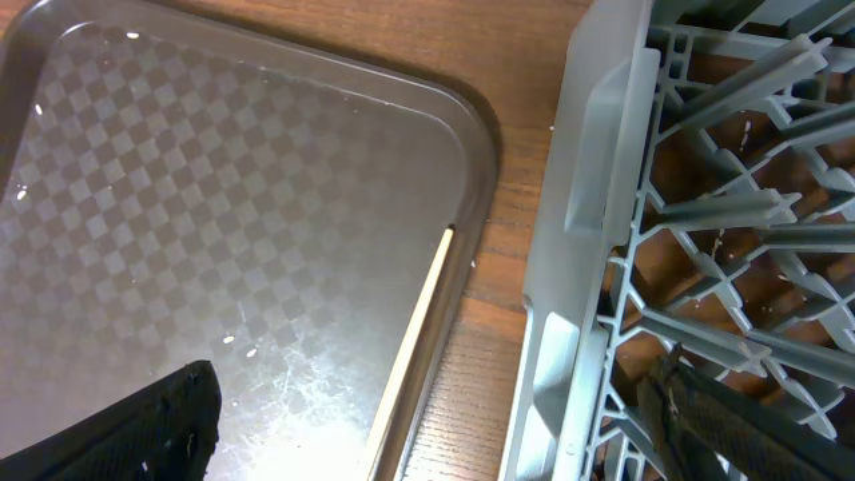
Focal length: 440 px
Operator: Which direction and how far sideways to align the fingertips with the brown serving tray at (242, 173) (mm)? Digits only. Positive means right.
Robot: -107
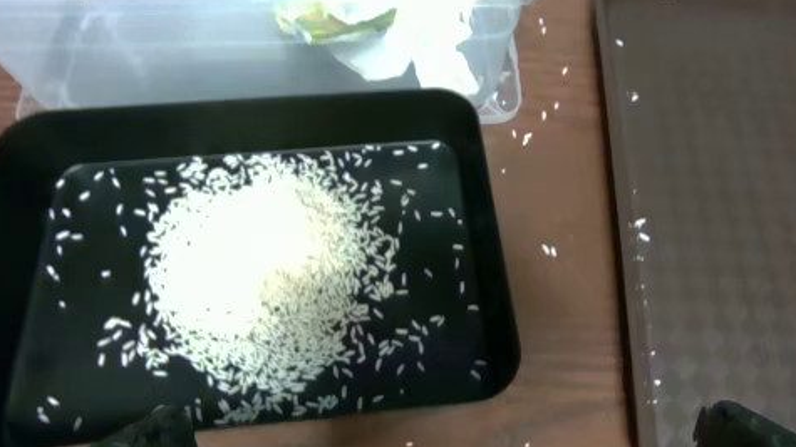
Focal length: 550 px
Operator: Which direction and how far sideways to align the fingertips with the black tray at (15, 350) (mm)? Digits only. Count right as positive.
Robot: -225
